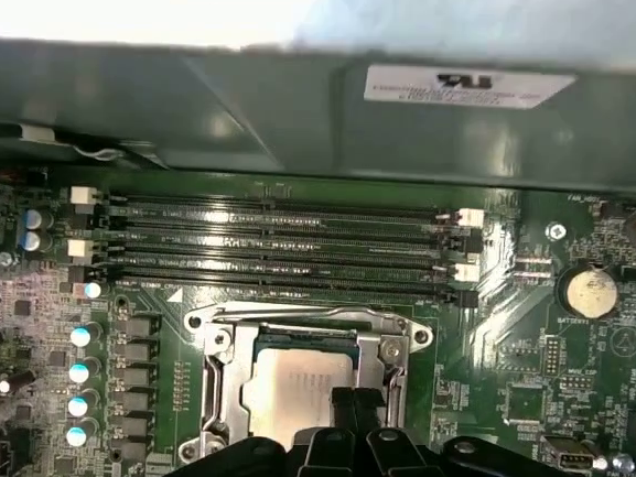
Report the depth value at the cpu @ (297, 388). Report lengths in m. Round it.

It's about 0.18 m away.

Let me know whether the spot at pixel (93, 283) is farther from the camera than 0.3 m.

No

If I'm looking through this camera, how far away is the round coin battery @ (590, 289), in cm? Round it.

Roughly 17 cm from the viewpoint.

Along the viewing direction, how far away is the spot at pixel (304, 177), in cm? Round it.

Roughly 18 cm.

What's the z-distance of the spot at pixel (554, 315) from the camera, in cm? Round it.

Maybe 18 cm.

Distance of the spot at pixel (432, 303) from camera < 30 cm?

Yes

